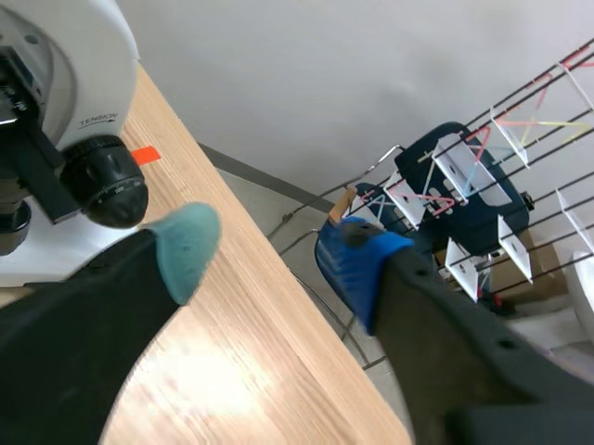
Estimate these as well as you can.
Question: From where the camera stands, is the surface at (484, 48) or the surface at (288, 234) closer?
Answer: the surface at (484, 48)

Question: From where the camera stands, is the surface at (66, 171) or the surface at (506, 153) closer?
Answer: the surface at (66, 171)

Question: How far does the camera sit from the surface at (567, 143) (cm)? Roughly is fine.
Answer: 122cm

